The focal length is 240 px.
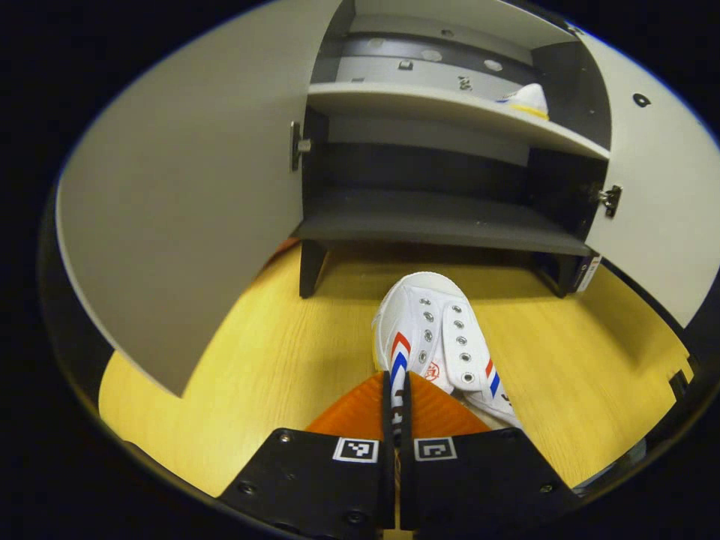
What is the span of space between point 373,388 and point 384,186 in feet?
1.527

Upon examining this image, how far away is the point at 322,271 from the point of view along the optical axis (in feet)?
1.297

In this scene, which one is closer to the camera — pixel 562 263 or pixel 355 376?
pixel 355 376

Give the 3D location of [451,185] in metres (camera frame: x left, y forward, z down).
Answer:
(-0.198, 0.477, -0.217)

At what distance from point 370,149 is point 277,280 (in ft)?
1.094

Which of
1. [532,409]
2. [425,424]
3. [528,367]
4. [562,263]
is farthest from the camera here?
[562,263]

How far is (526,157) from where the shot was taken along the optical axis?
15.57 inches

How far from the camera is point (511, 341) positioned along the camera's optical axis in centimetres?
25.5

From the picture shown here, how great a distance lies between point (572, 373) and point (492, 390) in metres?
0.210

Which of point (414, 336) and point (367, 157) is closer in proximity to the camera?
point (414, 336)

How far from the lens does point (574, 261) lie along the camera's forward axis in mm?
287

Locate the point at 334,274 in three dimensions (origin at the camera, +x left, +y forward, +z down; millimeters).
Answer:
(42, 388, 9)

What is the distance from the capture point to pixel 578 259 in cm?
28.1

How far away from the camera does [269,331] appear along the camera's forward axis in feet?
0.928

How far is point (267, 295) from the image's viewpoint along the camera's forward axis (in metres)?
0.344

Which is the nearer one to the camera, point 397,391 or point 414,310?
point 397,391

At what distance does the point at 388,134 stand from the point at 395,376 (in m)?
0.466

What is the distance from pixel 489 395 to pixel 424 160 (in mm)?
482

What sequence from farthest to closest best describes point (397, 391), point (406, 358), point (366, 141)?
point (366, 141)
point (406, 358)
point (397, 391)

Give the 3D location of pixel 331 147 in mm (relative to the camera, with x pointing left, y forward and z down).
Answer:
(66, 427, -281)

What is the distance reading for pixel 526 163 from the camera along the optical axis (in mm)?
408

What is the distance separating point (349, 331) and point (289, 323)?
8.0 centimetres

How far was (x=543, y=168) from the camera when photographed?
362 millimetres
